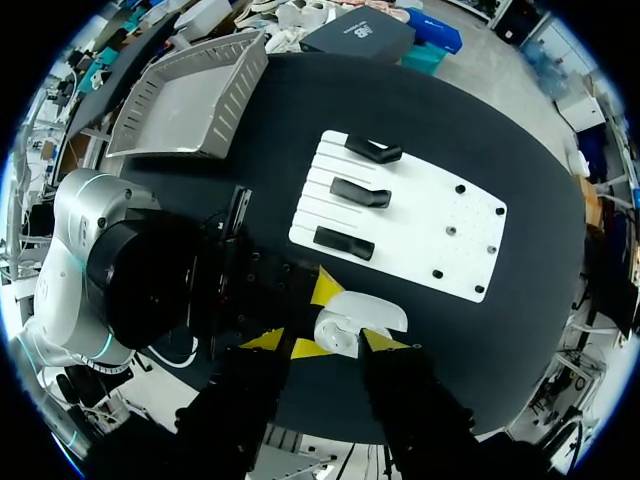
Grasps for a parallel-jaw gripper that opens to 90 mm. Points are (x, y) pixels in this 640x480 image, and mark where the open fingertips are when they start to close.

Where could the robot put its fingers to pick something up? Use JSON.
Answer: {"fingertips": [[353, 212], [364, 180]]}

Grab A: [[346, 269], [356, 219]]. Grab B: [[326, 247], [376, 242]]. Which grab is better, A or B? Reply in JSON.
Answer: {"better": "A", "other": "finger_hits_object"}

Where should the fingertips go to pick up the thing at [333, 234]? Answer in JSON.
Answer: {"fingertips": [[338, 258], [348, 225]]}

